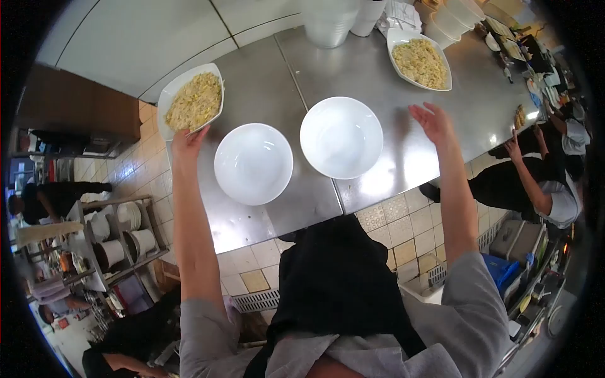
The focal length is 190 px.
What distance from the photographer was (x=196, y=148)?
41.7cm

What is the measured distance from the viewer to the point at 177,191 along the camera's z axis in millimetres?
343

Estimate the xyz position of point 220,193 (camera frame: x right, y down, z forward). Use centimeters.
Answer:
(-23.5, 1.3, 52.2)

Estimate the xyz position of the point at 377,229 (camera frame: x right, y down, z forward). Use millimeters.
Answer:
(549, 299, 1315)

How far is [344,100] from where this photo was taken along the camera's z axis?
1.266 ft

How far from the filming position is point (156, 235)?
131.1 centimetres

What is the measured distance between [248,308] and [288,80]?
5.440ft

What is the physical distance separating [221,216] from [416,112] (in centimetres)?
61.1

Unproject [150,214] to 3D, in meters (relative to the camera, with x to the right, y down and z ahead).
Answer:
(-1.332, 0.227, 1.313)

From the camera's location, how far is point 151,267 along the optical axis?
138.3 cm

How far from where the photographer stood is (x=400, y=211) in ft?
4.21

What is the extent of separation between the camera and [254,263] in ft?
4.41

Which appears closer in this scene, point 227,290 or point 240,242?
point 240,242

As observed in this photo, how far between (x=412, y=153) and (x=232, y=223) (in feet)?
1.83

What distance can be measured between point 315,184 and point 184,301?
1.321 feet

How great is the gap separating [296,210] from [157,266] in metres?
1.79

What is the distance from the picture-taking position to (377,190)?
1.06 metres

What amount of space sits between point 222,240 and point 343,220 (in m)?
0.52

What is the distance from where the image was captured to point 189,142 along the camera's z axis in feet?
1.40
